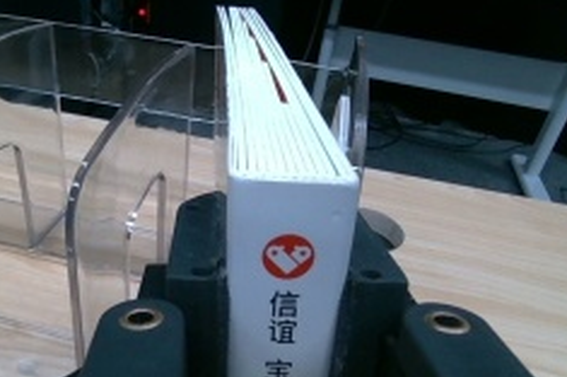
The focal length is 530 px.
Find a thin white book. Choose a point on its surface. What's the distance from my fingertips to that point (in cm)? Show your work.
Where the fingertips would meet: at (262, 252), depth ≈ 11.2 cm
Thin white book: at (288, 233), depth ≈ 7.0 cm
Ahead = object depth − fingertip depth = 7.0 − 11.2 = -4.2 cm
Right of the fingertips ≈ 0.0 cm
Down from the fingertips ≈ -0.5 cm
Distance = √(ahead² + right² + down²) = √((-4.2)² + 0.0² + (-0.5)²) = 4.2 cm
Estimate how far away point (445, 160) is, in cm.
177.1
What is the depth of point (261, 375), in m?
0.080
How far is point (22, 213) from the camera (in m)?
0.338
